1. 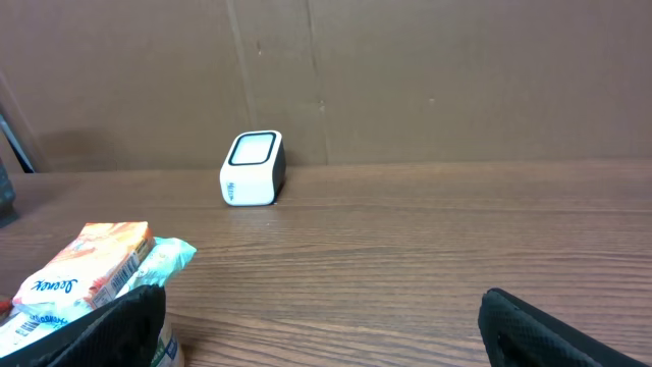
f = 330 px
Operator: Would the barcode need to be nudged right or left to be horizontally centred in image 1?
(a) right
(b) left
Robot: (a)
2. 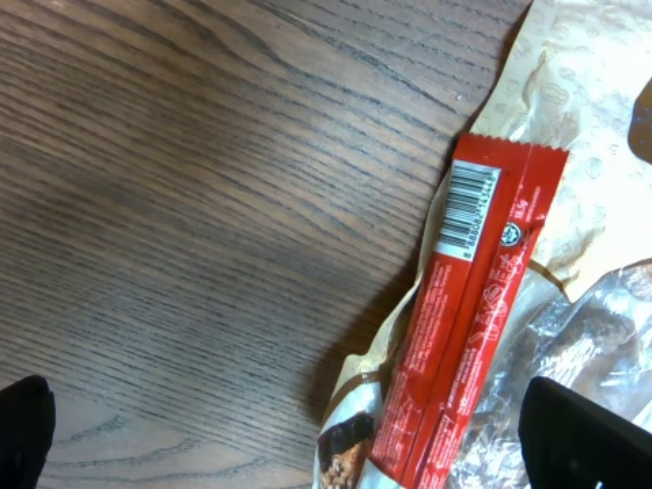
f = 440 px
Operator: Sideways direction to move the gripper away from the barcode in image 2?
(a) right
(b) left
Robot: (b)
